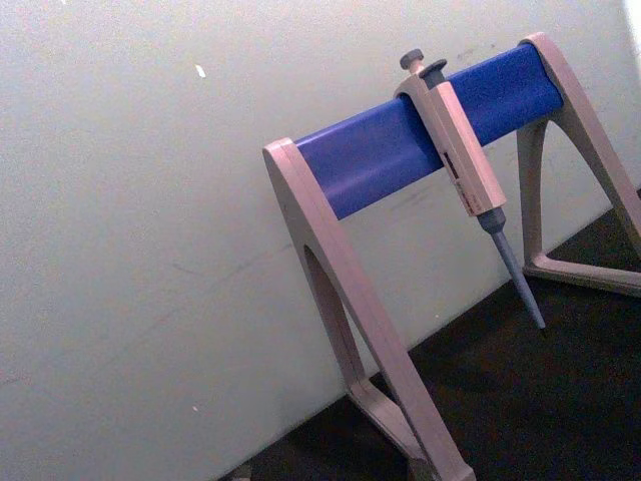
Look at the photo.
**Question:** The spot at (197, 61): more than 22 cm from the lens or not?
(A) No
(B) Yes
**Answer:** B

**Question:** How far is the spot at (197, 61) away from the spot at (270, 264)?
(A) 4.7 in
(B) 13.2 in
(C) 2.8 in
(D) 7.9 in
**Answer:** D

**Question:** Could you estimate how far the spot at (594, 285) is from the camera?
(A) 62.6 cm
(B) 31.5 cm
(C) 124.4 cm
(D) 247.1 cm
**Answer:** B

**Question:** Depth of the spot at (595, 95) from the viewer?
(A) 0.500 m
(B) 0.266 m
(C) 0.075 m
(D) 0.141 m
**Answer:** A

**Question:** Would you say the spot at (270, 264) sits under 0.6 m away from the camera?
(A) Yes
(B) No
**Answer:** A

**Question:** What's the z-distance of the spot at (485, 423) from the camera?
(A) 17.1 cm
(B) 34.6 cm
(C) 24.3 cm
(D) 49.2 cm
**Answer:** C

